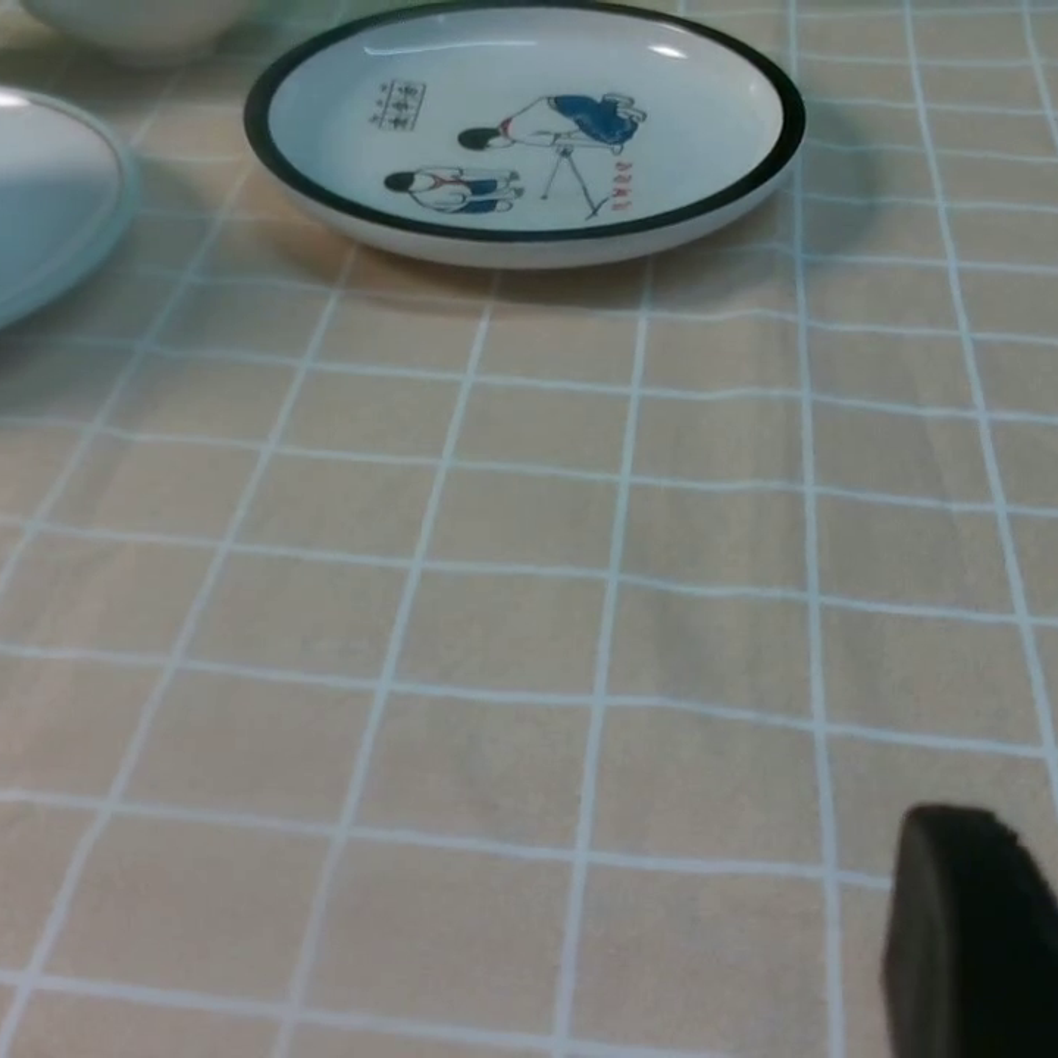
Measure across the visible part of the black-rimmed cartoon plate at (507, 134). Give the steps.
Actual span ≈ 18.7 cm
Edge pixels: (247, 134), (803, 134)
Span in pixels = 803 - 247 = 556 px
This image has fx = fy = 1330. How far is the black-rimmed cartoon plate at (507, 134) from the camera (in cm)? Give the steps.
Depth = focal length * actual span / span in pixels = 1330 * 18.7 / 556 = 44.7 cm
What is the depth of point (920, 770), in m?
0.28
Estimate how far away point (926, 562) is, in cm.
33.2
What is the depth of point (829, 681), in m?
0.30
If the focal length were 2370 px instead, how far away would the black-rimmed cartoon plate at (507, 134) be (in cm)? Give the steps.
Depth = focal length * actual span / span in pixels = 2370 * 18.7 / 556 = 79.7 cm
